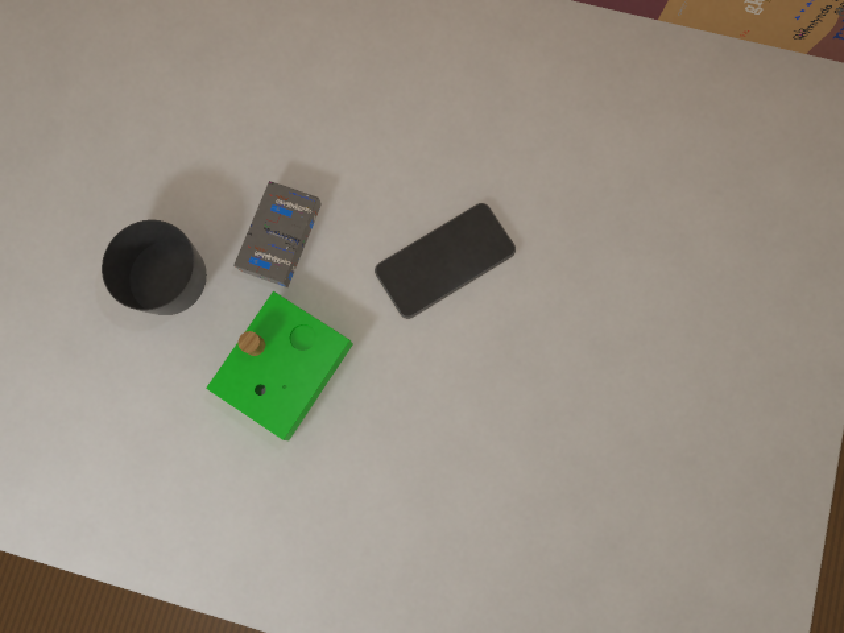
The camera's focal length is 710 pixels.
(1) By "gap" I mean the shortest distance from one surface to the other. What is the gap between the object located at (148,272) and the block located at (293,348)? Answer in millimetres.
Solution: About 74 mm
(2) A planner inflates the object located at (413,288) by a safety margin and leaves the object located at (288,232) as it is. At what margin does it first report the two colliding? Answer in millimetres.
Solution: About 88 mm
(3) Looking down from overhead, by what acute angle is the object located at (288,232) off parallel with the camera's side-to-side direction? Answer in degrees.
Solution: About 70 degrees
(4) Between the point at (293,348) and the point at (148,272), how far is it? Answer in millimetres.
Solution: About 204 mm
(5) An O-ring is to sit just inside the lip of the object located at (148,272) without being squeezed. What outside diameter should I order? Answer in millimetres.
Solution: About 99 mm
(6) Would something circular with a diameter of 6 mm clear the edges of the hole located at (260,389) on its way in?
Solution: Yes
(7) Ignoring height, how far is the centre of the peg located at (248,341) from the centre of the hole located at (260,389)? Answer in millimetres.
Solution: About 49 mm
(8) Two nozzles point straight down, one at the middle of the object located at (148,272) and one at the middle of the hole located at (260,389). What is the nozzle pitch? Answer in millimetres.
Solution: About 180 mm
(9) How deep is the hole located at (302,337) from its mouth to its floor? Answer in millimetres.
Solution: About 6 mm
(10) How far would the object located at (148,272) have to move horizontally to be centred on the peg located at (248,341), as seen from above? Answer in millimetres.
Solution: About 142 mm
